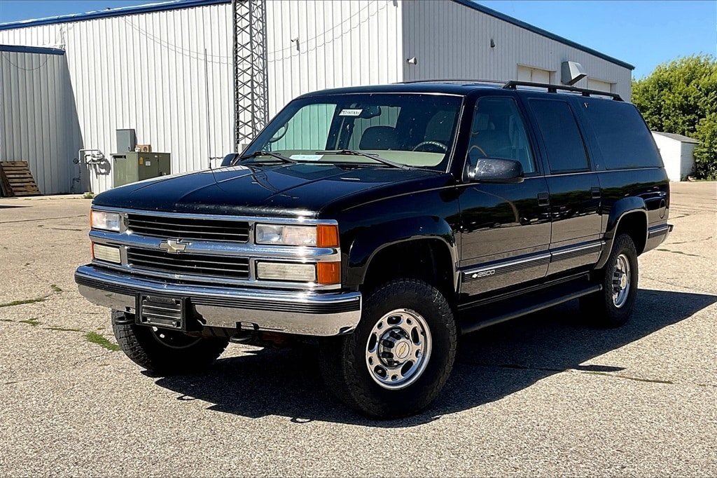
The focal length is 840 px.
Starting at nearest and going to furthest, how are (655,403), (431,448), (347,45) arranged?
(431,448)
(655,403)
(347,45)

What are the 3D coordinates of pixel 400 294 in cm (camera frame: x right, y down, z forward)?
(24, 31, 467)

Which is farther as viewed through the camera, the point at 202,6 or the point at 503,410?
the point at 202,6

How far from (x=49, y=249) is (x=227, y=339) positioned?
27.7 ft

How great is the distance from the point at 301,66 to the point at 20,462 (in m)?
20.2

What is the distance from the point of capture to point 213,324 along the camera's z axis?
14.8 ft

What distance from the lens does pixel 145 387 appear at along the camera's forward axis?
540 centimetres

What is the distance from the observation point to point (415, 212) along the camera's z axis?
486 centimetres

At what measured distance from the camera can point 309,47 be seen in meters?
23.2

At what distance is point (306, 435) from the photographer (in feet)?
14.7

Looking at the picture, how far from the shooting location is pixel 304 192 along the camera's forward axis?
15.0ft

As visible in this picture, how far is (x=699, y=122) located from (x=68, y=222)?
40753 mm

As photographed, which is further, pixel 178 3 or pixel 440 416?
pixel 178 3

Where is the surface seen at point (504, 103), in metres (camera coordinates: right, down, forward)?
(1.07, -0.99, 6.14)

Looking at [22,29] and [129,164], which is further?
[22,29]

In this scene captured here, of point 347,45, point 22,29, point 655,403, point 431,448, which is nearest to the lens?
point 431,448

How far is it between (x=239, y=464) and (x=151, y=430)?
2.42ft

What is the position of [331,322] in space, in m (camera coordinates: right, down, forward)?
(-0.14, 0.42, 4.29)

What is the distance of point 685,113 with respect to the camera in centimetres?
4991

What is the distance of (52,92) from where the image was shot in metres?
27.9

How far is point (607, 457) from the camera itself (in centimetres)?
419

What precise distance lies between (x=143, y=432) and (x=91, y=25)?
2527 centimetres

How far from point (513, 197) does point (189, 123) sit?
20903 millimetres
